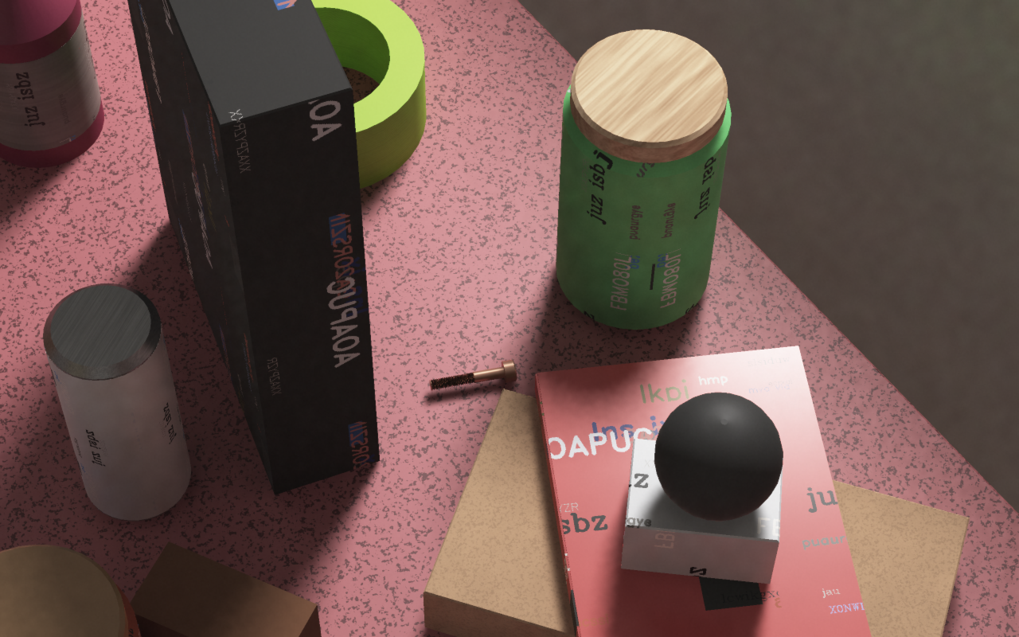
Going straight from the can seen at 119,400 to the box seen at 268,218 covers 13.2 cm.
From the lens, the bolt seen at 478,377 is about 112.4 cm away.
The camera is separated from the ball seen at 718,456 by 93.9 cm.
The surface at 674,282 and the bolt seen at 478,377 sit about 11.2 cm from each other.
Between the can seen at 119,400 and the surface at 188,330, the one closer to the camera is the can seen at 119,400.
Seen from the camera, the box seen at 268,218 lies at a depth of 91.7 cm.
